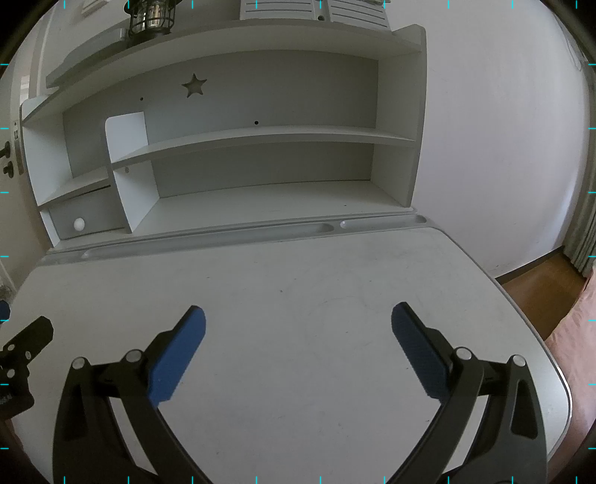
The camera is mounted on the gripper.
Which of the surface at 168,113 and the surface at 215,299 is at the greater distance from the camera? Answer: the surface at 168,113
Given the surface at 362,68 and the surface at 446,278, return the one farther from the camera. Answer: the surface at 362,68
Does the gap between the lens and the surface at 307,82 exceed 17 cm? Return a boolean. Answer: true
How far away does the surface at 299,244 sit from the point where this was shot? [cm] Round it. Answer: around 30 cm
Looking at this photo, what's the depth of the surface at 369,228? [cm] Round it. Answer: around 33 cm
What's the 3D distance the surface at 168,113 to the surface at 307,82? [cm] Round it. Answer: around 28 cm
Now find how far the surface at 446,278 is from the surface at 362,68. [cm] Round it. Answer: around 42 cm
